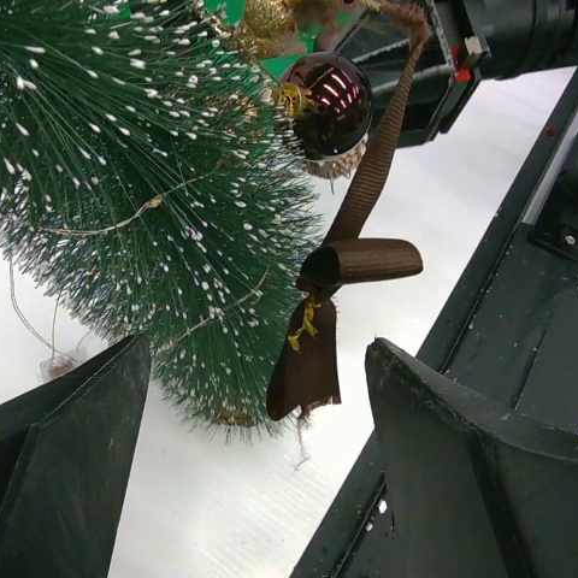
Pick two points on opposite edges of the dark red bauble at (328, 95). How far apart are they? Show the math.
Physical size: about 3.6 cm
Opposite edges: (317, 53), (344, 153)
Size in the image = sqrt((344 - 317)^2 + (153 - 53)^2) = 104 px
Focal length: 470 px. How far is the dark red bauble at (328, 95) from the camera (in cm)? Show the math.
Depth = focal length * physical size / size in the image = 470 * 3.6 / 104 = 16.3 cm
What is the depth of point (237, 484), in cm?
35.7
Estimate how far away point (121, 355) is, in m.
0.123
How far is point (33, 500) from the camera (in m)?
0.075
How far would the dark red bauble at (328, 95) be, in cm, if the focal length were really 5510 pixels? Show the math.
Depth = focal length * physical size / size in the image = 5510 * 3.6 / 104 = 190.7 cm
